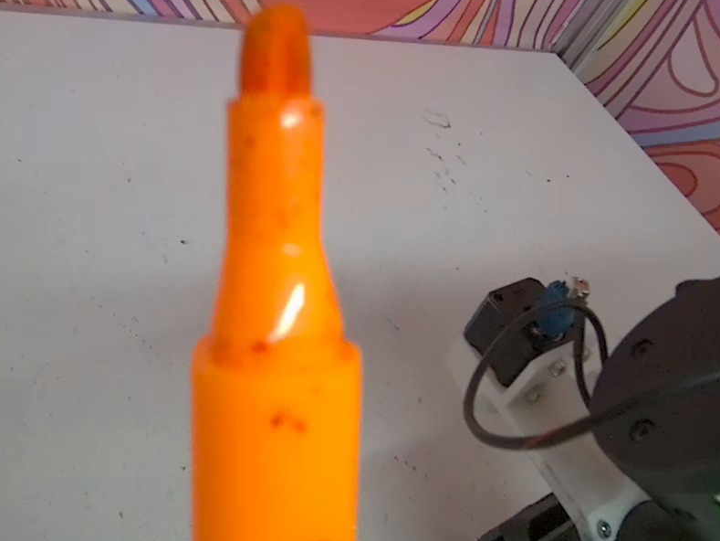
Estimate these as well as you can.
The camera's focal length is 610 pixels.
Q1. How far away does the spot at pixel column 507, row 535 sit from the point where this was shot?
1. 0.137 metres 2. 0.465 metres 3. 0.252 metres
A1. 3. 0.252 metres

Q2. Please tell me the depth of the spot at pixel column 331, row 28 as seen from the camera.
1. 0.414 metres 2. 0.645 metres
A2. 2. 0.645 metres

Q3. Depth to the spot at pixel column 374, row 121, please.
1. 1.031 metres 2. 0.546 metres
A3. 2. 0.546 metres

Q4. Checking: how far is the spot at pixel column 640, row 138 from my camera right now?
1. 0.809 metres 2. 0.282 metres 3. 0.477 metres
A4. 1. 0.809 metres

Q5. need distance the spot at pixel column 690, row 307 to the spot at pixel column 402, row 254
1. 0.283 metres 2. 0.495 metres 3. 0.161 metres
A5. 1. 0.283 metres

